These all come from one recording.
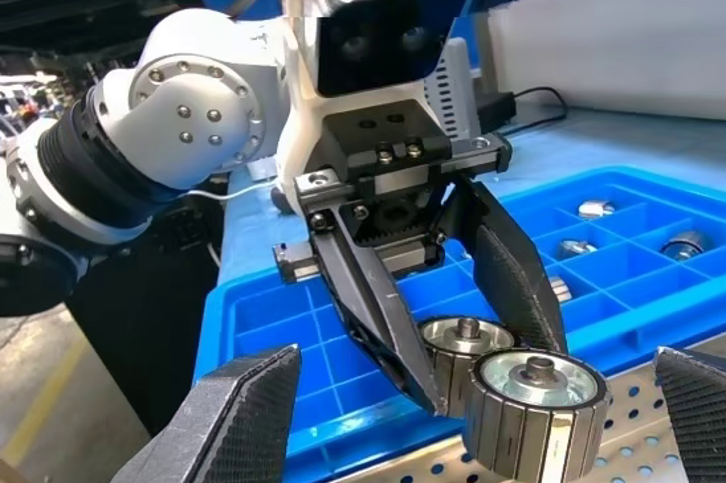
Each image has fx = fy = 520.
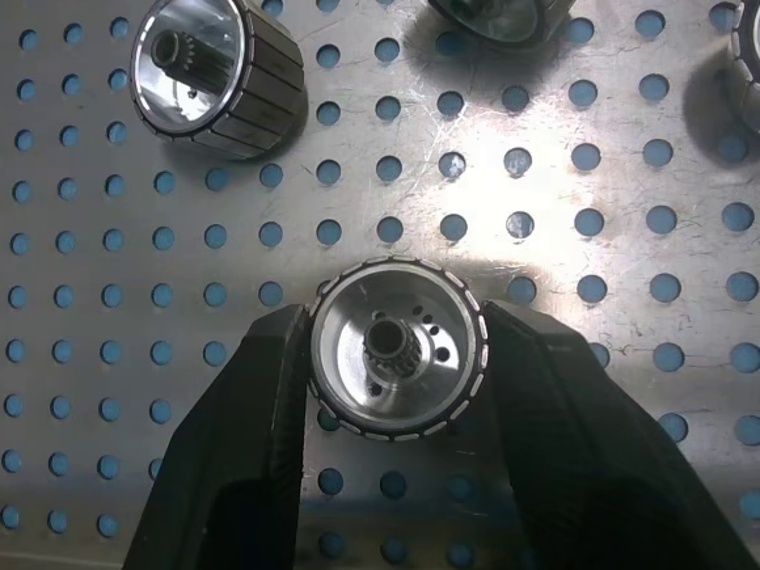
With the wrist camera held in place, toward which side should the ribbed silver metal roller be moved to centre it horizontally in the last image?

right

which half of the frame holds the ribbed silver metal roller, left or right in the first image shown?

right

